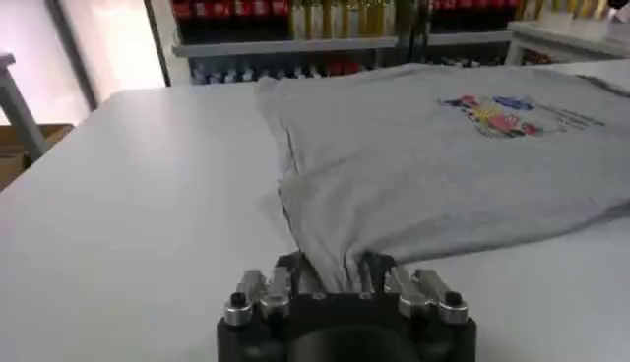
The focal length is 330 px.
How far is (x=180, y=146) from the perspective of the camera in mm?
384

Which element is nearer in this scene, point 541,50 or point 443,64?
point 541,50

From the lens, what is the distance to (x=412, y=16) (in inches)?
47.65

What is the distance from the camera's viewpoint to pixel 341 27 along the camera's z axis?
1280mm

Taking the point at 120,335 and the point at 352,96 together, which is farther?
the point at 352,96

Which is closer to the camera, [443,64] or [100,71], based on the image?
[443,64]

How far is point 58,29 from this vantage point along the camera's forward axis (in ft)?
5.348

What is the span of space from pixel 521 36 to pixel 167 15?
131.6 cm

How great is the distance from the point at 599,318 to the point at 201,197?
305 millimetres

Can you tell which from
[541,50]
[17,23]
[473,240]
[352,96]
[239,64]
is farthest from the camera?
[17,23]

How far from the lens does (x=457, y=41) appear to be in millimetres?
1347

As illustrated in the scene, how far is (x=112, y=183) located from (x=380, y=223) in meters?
0.264

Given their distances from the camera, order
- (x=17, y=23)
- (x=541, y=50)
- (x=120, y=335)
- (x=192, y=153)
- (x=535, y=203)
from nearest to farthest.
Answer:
(x=120, y=335), (x=535, y=203), (x=192, y=153), (x=541, y=50), (x=17, y=23)

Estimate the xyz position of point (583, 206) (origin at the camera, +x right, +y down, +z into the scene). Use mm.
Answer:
(228, 18, 274)

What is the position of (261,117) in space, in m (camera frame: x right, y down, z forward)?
(-0.075, -0.094, 0.449)

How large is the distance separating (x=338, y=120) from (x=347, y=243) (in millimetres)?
238

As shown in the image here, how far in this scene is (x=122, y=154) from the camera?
0.371m

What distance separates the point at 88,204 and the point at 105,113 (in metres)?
0.238

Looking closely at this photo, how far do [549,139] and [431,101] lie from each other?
164 millimetres

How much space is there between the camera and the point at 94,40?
5.596ft

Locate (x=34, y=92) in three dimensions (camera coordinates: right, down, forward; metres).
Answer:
(-1.584, -0.521, 1.817)

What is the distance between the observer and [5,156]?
1.468 meters

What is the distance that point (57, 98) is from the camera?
184.9cm
